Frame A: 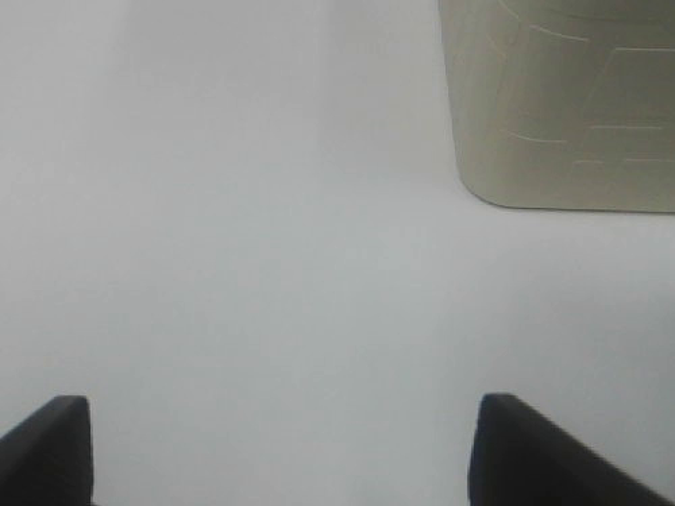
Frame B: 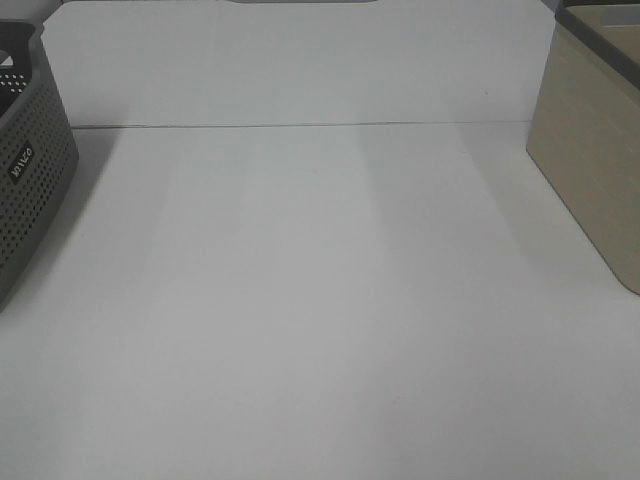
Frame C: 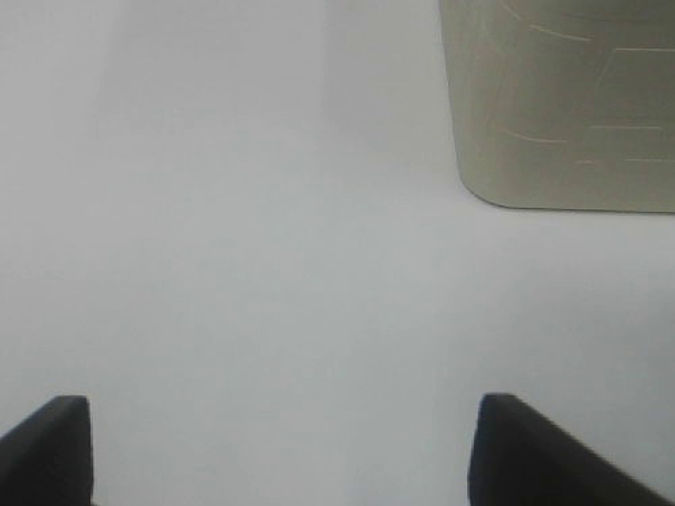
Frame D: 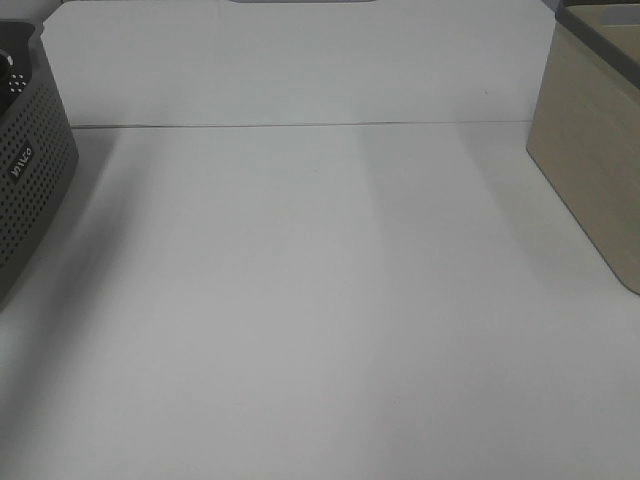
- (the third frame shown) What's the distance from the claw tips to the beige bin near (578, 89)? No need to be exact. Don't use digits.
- eleven inches
